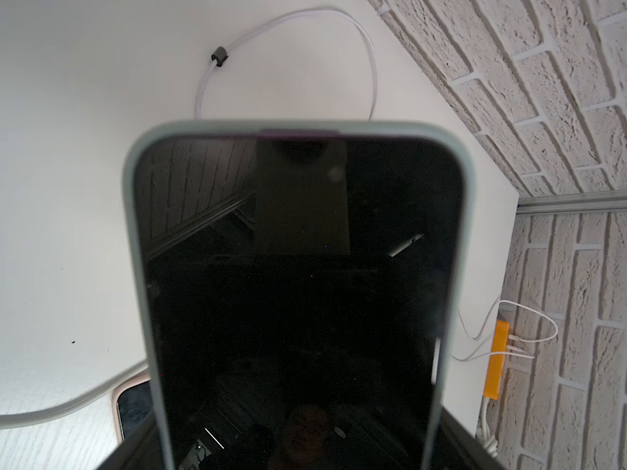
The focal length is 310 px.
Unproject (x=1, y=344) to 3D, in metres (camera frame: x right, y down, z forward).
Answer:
(-0.228, 0.074, 0.219)

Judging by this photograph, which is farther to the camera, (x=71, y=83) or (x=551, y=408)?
(x=551, y=408)

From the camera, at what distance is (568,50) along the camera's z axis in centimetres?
42.8

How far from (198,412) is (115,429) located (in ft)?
0.820

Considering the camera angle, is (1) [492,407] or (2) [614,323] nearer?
(2) [614,323]

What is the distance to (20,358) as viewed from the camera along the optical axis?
0.226 m

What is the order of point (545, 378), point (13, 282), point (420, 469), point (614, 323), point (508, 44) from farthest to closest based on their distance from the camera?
point (545, 378), point (614, 323), point (508, 44), point (13, 282), point (420, 469)

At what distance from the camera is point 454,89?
543 mm

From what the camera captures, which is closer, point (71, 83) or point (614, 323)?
point (71, 83)

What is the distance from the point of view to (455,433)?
80mm

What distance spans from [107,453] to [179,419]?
25.5cm

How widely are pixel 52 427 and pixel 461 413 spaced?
63.7cm

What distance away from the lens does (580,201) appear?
0.684 m

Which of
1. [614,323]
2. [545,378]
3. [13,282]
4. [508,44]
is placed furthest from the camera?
[545,378]

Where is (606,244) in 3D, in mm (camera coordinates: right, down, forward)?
(579, 17, 645)

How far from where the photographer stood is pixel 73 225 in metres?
0.243

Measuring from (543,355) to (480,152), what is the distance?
0.410m

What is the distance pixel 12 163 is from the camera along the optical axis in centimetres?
22.1

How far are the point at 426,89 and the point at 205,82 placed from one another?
37.9 centimetres

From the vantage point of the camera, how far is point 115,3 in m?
0.259

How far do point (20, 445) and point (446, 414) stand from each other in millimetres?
310

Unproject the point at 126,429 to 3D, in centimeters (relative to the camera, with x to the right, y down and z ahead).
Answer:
(-16.5, 16.0, 26.8)

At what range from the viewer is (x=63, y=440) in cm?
24.2
